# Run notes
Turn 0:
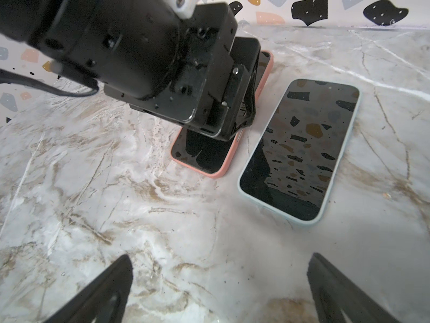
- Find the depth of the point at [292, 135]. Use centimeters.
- Somewhere near 18 cm.
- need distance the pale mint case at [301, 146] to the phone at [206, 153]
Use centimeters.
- I get 10 cm.
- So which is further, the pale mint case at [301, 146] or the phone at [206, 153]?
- The phone sits farther back.
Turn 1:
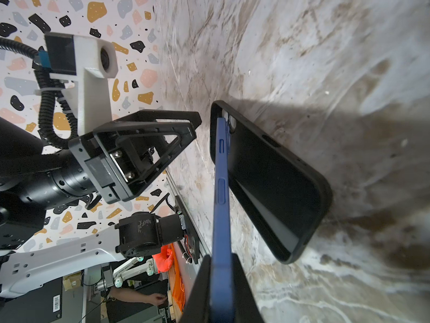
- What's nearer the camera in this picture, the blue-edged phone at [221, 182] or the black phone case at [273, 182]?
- The blue-edged phone is closer to the camera.
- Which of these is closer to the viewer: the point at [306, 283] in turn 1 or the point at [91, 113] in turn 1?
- It looks like the point at [306, 283] in turn 1 is nearer.
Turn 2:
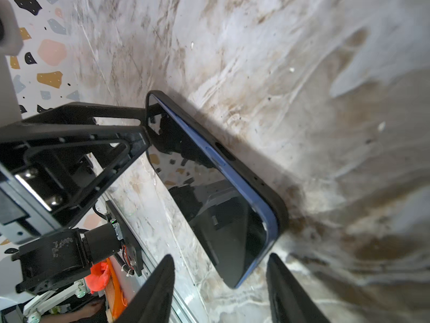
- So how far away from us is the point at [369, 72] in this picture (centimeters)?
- Roughly 6 cm from the viewpoint.
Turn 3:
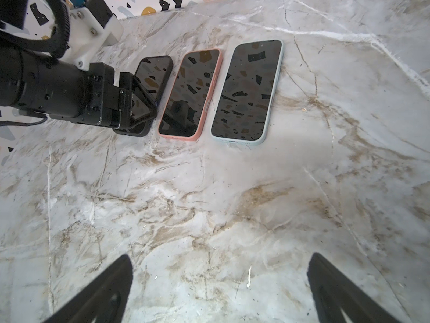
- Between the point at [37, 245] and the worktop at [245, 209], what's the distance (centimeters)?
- Around 36 cm, point to point.
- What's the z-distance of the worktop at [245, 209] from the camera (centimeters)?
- 20 cm, roughly.
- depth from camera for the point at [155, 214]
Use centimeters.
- About 24 cm.
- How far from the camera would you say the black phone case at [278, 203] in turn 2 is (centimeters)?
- Approximately 9 cm.
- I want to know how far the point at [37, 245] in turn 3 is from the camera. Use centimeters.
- 31 cm, roughly.
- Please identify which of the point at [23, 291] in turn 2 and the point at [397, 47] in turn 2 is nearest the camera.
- The closer one is the point at [397, 47] in turn 2.
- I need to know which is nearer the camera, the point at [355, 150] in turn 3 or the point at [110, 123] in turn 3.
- The point at [355, 150] in turn 3.
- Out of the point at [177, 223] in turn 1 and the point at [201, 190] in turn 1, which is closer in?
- It's the point at [201, 190] in turn 1.
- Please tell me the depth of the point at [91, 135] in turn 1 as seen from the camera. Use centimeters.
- Roughly 17 cm from the viewpoint.
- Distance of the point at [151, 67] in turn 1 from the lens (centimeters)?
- Roughly 63 cm from the viewpoint.
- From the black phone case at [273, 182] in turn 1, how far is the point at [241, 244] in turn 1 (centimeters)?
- I get 11 cm.
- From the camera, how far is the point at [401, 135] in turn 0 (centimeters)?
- Approximately 16 cm.
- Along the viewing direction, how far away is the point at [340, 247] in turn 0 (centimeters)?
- It's 13 cm away.
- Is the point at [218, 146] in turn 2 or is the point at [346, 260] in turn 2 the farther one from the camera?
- The point at [218, 146] in turn 2 is the farther one.
